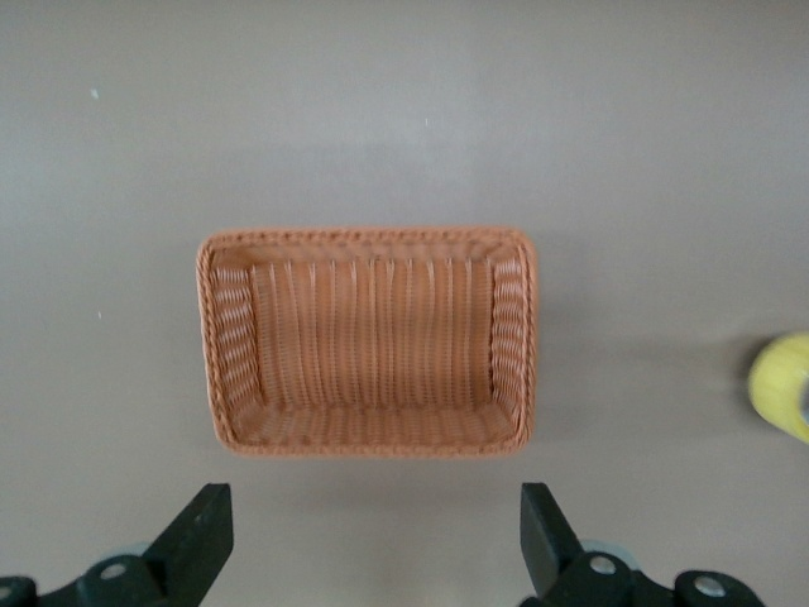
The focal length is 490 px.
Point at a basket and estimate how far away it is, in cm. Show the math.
Location: (368, 240)
Edges: (202, 341), (536, 341)
Apparent span = 536 - 202 = 334 px
Physical span ≈ 33.7 cm
Distance = focal length × physical span / apparent span = 490 × 33.7 / 334 = 49.4 cm
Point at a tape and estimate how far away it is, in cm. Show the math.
Location: (784, 386)
Edges: (778, 338), (778, 428)
Apparent span = 428 - 338 = 90 px
Physical span ≈ 9.7 cm
Distance = focal length × physical span / apparent span = 490 × 9.7 / 90 = 52.8 cm
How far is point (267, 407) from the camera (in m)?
0.572
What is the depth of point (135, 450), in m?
0.585
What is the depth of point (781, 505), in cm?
58.9
